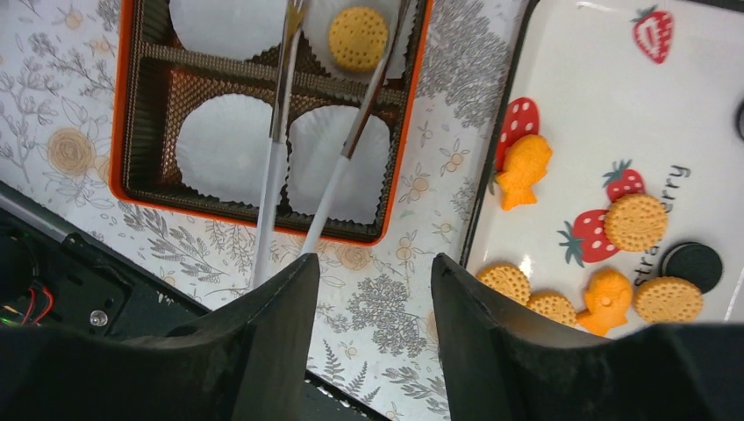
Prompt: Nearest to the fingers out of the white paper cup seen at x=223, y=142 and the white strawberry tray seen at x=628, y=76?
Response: the white paper cup

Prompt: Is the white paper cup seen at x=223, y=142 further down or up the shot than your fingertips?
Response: up

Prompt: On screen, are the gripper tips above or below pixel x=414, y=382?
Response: above

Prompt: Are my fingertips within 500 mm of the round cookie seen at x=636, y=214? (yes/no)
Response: yes

